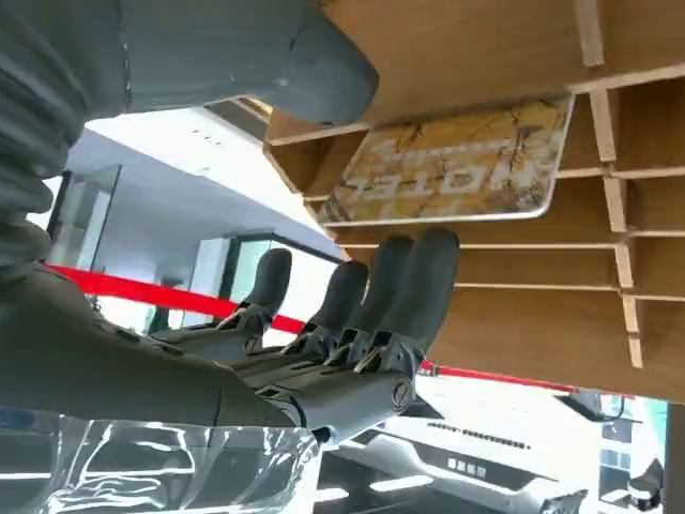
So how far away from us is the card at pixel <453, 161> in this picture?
10.2cm
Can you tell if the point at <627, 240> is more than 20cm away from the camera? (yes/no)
no
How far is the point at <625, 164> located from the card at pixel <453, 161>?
4.3cm
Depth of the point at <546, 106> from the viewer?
9.9cm
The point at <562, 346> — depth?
19.3cm
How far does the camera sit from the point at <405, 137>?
11.8cm
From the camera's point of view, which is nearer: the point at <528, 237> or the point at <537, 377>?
the point at <528, 237>
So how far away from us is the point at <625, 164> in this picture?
10.6cm
